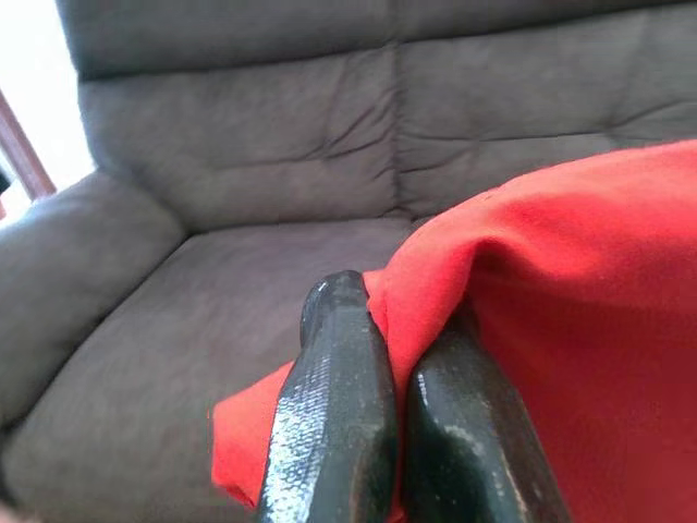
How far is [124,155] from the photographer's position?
0.882 metres

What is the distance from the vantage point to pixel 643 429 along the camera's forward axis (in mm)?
87

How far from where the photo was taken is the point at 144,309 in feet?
2.177

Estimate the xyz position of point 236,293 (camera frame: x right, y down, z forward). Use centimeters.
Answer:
(-17.2, 4.6, 65.4)

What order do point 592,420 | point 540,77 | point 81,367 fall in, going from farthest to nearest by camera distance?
1. point 540,77
2. point 81,367
3. point 592,420

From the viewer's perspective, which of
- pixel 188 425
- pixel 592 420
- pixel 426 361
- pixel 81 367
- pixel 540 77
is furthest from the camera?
pixel 540 77

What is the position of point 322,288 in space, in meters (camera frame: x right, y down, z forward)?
(-0.005, 0.005, 0.081)

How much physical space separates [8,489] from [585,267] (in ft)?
2.363

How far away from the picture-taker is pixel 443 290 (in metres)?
0.062

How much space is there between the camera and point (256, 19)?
0.799 metres

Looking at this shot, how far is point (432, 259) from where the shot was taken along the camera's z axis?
0.064 metres

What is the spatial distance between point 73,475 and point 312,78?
0.725 meters

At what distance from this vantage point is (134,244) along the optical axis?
2.585ft

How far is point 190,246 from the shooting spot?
850 mm

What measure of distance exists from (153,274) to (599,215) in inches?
31.86

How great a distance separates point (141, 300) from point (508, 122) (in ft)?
2.329

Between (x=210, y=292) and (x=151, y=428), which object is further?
(x=210, y=292)

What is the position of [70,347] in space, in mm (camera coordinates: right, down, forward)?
(-396, 118, 613)

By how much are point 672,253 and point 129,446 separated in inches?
22.44

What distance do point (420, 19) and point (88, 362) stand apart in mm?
782

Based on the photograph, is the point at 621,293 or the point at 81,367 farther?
the point at 81,367

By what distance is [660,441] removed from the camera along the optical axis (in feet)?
0.287

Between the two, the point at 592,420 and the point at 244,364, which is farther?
the point at 244,364
